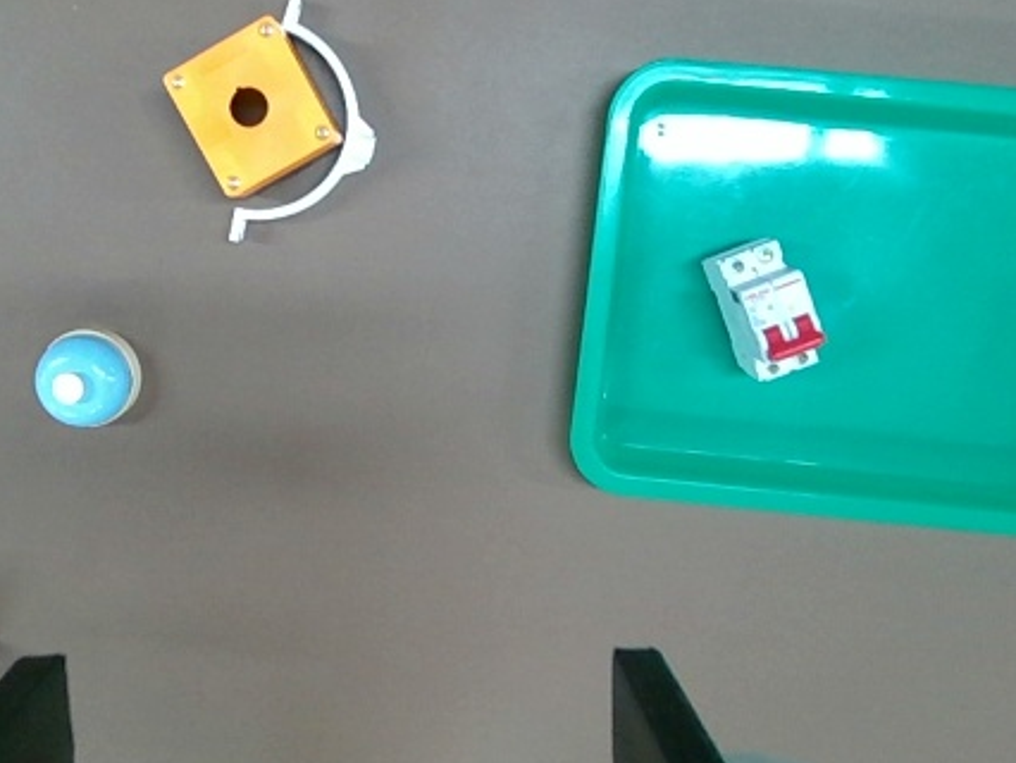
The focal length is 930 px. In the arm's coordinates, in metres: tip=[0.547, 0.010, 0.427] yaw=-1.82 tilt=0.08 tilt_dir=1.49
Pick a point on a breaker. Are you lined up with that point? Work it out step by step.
Breaker: pixel (766, 311)
Spot straight below the gripper: (429, 339)
Offset right in the image ≈ 0.190 m
Offset up in the image ≈ 0.024 m
Image right, in the arm's axes = (cos(yaw), sin(yaw)) = (cos(-1.82), sin(-1.82)) = (-0.247, -0.969)
Image up, in the arm's axes = (-sin(yaw), cos(yaw)) = (0.969, -0.247)
Move = offset right × image right + offset up × image up = 0.190 × (-0.247, -0.969) + 0.024 × (0.969, -0.247) = (-0.024, -0.190) m
New position = tip + move = (0.547, 0.010) + (-0.024, -0.190) = (0.523, -0.180) m
Distance to move = √((-0.024)² + (-0.190)²) = 0.192 m
Lined up (within 0.02 m)? 0.192 ≥ 0.02, so no
